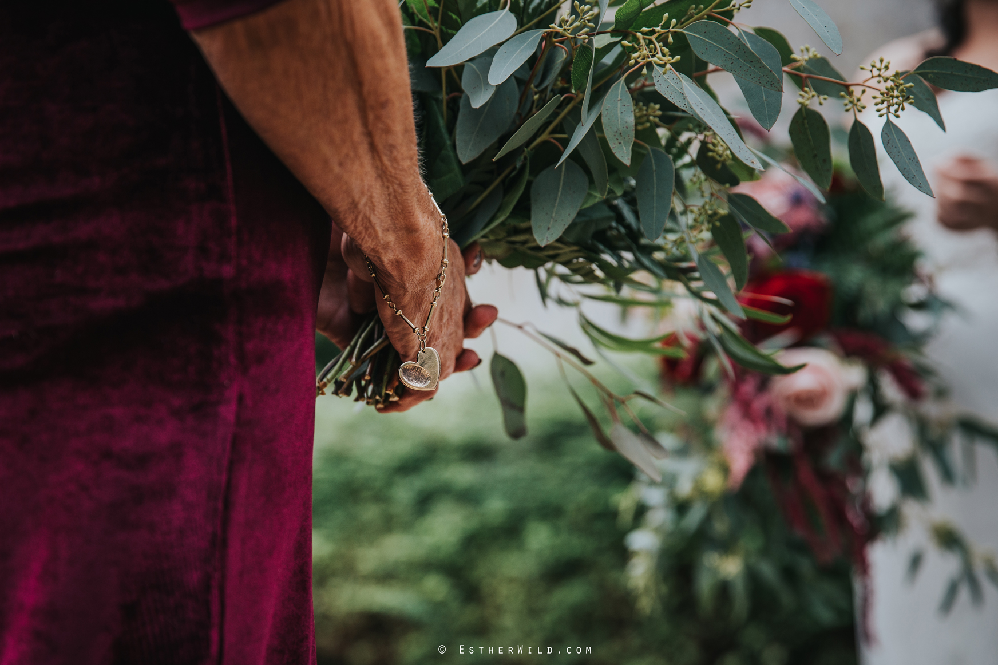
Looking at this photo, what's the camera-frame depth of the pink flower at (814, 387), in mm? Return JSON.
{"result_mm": 679}
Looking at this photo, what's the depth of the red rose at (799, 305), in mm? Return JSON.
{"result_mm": 705}
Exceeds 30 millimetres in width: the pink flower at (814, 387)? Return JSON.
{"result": true}
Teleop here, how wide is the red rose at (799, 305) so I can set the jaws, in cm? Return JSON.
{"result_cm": 7.8}
